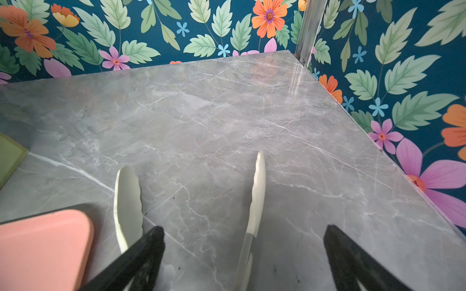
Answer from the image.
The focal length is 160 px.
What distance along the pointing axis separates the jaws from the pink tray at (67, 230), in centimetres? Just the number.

5.3

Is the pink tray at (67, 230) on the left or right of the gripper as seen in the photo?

left

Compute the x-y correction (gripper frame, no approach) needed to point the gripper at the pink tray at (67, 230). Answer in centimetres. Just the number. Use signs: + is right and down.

-18.4, 6.8

